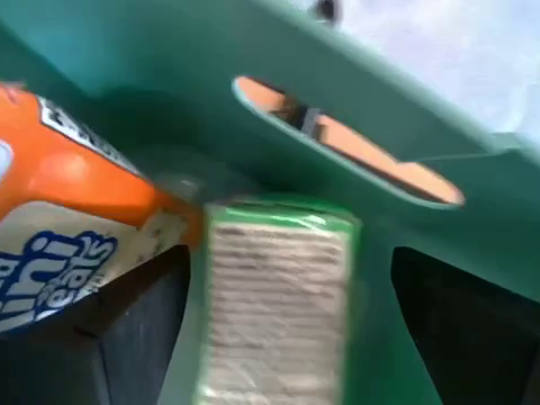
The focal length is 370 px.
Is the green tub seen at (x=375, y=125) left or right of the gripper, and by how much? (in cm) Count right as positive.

1.2

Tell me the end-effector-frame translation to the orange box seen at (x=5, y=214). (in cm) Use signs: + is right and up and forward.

[-5.9, 2.9, -3.2]

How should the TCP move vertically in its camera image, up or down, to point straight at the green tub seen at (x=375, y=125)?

up

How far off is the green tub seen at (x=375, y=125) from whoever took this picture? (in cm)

7.2

